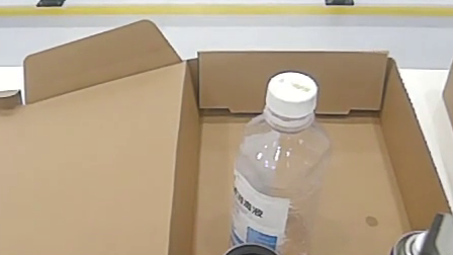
Tell me the width of the white cap in the real world. Answer: Approx. 30 millimeters.
the bottle seen at (x=282, y=157) broader than 90 millimeters
True or false? Answer: False.
how far away is the white cap seen at (x=291, y=93) from the bottle seen at (x=282, y=157) Answer: Approx. 43 millimeters.
